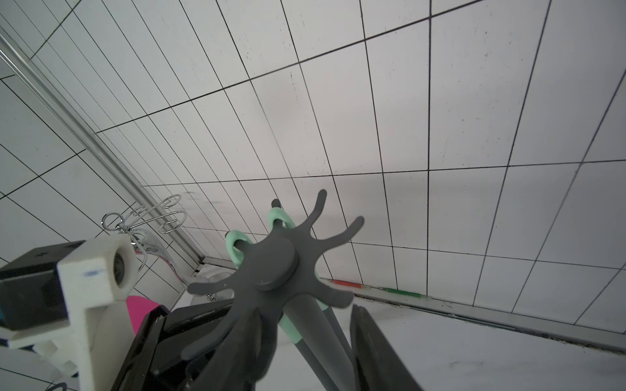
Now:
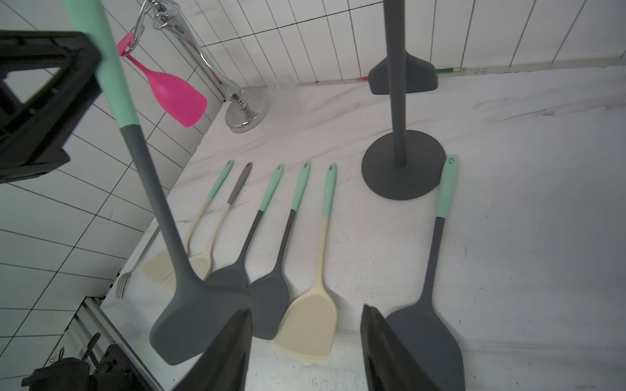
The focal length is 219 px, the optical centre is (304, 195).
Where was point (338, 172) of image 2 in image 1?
out of view
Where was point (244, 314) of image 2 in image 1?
on the gripper
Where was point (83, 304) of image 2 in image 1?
out of view
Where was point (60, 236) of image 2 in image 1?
out of view
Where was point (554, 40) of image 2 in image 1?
[507, 298]
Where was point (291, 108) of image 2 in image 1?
hidden
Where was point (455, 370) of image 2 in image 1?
out of view
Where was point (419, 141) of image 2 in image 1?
out of view
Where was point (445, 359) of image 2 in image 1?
out of view
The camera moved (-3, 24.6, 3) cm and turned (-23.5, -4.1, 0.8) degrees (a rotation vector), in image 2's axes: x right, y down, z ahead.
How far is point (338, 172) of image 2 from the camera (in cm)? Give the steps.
In image 1: out of view, so can't triangulate
Depth by eye ≈ 44.9 cm
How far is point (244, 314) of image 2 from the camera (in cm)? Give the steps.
In image 1: it moves with the camera, so can't triangulate
Depth by eye ≈ 8.8 cm
